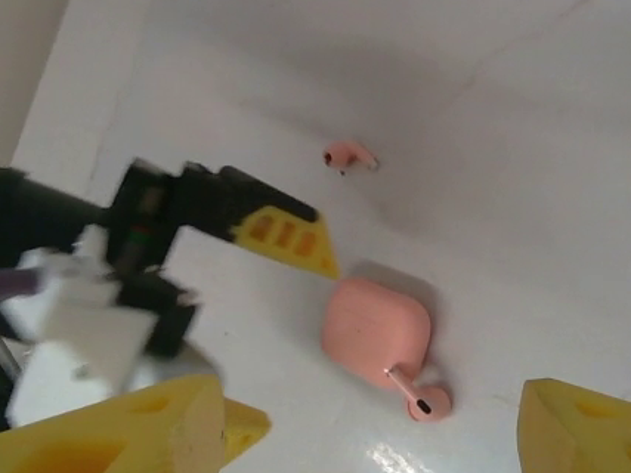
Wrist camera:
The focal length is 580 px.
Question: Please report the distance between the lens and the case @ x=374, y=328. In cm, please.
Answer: 27.4 cm, roughly.

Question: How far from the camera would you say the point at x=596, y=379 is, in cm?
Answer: Roughly 22.4 cm.

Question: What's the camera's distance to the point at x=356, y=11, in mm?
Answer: The depth is 344 mm.

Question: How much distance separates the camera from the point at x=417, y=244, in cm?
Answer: That's 29.0 cm.

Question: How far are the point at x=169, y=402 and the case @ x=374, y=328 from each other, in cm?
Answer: About 19.8 cm.

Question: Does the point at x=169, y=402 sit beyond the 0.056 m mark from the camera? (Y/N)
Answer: Y

